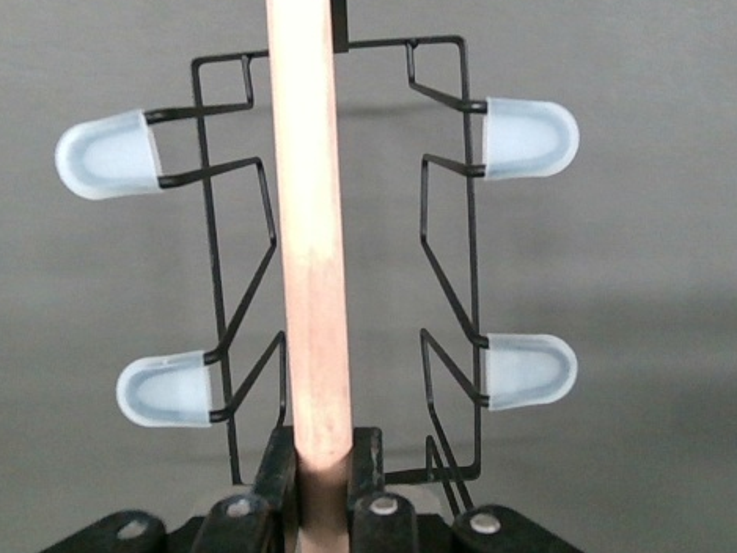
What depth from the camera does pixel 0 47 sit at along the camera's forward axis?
375mm

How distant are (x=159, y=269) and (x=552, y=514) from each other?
0.33m

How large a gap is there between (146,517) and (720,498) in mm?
468

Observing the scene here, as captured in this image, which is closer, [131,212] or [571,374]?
[571,374]

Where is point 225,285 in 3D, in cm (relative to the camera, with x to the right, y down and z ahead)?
(-9.6, 0.6, 41.0)

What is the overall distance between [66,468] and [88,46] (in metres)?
0.29

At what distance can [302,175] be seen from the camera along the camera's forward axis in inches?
5.18

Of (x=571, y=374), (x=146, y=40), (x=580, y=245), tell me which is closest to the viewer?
(x=571, y=374)

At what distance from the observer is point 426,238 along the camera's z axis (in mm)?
406

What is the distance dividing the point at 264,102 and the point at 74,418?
25.5cm

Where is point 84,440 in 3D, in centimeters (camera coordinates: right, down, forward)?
(-20.0, 11.5, 42.8)

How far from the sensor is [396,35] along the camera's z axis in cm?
38.2

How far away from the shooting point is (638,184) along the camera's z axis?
40.5 cm

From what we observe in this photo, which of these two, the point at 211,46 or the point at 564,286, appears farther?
the point at 564,286

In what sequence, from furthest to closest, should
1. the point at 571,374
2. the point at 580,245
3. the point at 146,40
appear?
the point at 580,245 > the point at 146,40 > the point at 571,374

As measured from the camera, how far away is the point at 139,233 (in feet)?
1.32

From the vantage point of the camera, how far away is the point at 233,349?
420mm

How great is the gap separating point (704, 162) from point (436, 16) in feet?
0.67

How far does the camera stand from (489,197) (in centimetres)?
40.3

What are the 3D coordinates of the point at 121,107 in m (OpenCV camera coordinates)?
(-0.158, -0.108, 0.385)

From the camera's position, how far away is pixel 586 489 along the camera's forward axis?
448 mm

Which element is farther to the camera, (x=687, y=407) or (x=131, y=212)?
(x=687, y=407)

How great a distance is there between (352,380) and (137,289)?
159 mm
